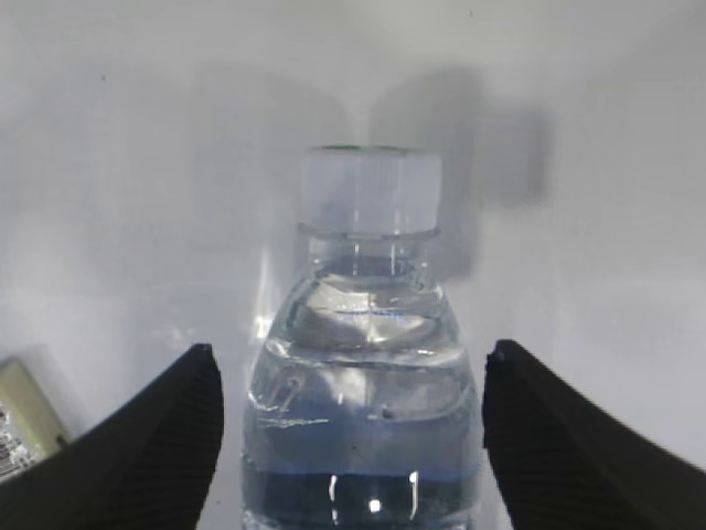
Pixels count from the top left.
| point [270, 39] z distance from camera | 143 mm |
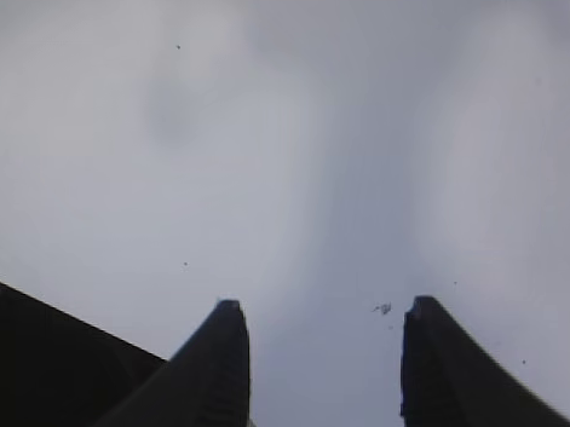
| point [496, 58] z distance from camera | 233 mm |
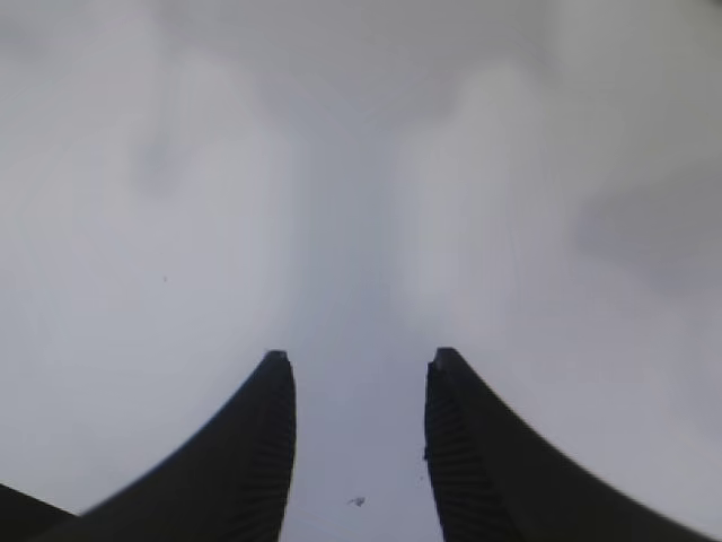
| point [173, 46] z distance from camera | 233 mm |
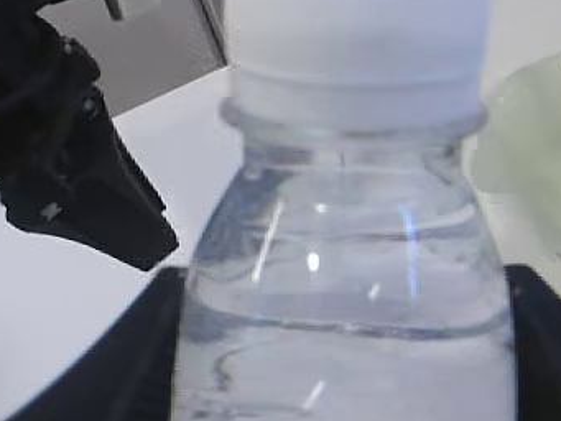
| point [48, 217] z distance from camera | 358 mm |
